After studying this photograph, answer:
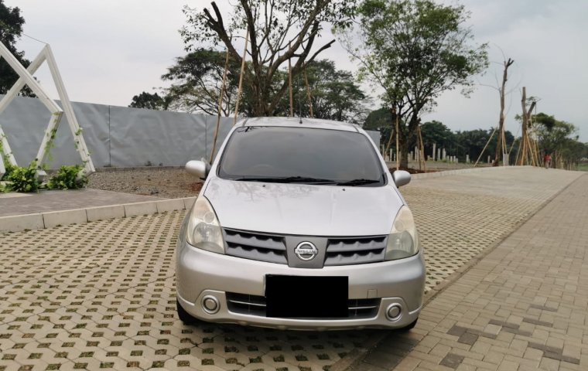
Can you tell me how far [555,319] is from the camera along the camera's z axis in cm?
367

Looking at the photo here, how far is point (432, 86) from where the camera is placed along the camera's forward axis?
2095 centimetres

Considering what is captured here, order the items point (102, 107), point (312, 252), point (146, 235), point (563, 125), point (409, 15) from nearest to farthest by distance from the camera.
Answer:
point (312, 252) < point (146, 235) < point (102, 107) < point (409, 15) < point (563, 125)

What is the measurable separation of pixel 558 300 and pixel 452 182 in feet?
45.6

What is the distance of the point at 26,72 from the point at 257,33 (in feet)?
22.1

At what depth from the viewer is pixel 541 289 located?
14.6 feet

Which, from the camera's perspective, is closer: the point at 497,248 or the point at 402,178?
the point at 402,178

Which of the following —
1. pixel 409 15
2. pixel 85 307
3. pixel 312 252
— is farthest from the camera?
pixel 409 15

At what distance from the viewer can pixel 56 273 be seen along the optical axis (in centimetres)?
435

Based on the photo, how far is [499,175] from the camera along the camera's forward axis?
23250mm

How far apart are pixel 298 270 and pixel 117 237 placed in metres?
4.25

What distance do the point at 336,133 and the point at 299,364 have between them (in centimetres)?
210

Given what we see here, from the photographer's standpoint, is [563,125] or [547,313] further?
[563,125]

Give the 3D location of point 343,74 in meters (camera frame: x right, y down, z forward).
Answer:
(5.10, -11.35, 44.41)

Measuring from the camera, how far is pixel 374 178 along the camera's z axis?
354cm

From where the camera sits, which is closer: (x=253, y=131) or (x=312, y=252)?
(x=312, y=252)

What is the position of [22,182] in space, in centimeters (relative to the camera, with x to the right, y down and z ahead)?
(-539, -5, 864)

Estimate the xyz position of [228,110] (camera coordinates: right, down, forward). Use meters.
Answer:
(-5.58, -6.38, 37.09)

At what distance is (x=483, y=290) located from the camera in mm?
4402

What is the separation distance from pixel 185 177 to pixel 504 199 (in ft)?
31.3

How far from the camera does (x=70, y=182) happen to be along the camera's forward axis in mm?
9359

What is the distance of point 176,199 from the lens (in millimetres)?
8406

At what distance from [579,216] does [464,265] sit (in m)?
6.16
